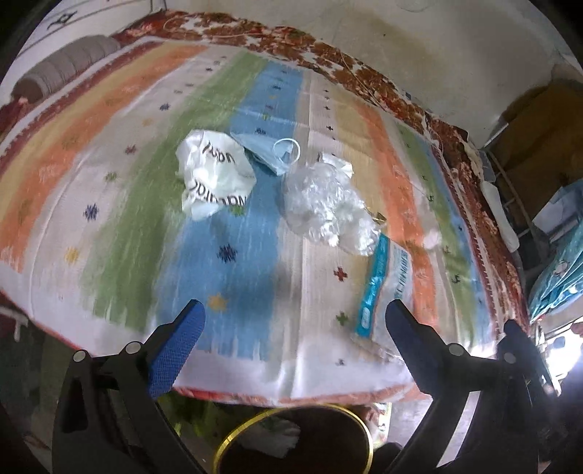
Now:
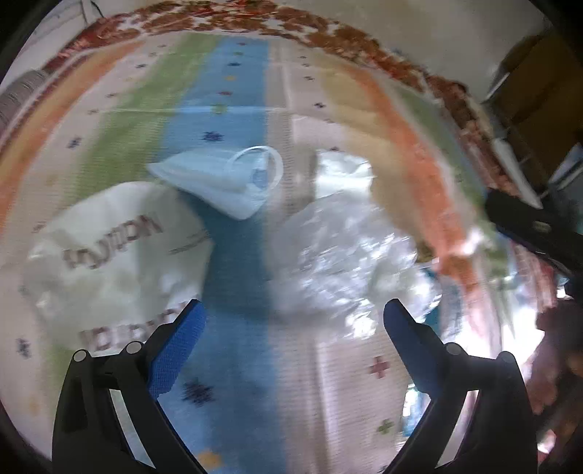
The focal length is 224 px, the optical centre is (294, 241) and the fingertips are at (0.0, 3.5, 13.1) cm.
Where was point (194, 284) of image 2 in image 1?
[246, 191]
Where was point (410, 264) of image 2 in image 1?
[361, 208]
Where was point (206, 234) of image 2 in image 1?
[253, 175]
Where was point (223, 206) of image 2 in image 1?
[268, 163]
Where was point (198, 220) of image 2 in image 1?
[251, 167]
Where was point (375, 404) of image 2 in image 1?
[335, 297]
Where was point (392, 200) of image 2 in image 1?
[364, 189]
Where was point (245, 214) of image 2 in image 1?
[277, 173]
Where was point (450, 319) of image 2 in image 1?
[396, 267]
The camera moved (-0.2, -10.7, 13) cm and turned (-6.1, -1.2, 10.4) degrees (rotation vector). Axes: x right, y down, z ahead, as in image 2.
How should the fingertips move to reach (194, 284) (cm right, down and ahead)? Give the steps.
Match in image 1: (246, 191)
Lens distortion: small
With the camera's turn undone = (246, 191) rotated by (6.1, 1.2, -10.4) degrees = (239, 175)
Disparity in y = 175 - 284 = -109 px
Pixels from centre = 175 - 241 = -66 px
Depth = (focal length * move down - pixels from centre * move ahead) / disparity = (224 * (-10.7) - (-66) * 13) / (-109) = (-2396.8 - (-858)) / (-109) = -1538.8 / (-109) = 14.1 cm
Right of the camera ≈ -6.9 cm
Down from the camera ≈ 3.0 cm
Offset = (right, down, depth) - fingertips = (-6.9, 3.0, 14.1) - (0.0, 3.5, 13.1) = (-6.9, -0.5, 1.0) cm
Between the fingers? no
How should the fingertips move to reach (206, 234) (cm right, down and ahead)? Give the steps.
Match in image 1: (253, 175)
Lens distortion: small
With the camera's turn undone = (253, 175) rotated by (6.1, 1.2, -10.4) degrees = (243, 157)
Disparity in y = 157 - 234 = -77 px
Pixels from centre = 157 - 241 = -84 px
Depth = (focal length * move down - pixels from centre * move ahead) / disparity = (224 * (-10.7) - (-84) * 13) / (-77) = (-2396.8 - (-1092)) / (-77) = -1304.8 / (-77) = 16.9 cm
Right of the camera ≈ -7.1 cm
Down from the camera ≈ -0.6 cm
Offset = (right, down, depth) - fingertips = (-7.1, -0.6, 16.9) - (0.0, 3.5, 13.1) = (-7.1, -4.1, 3.8) cm
Between the fingers? no
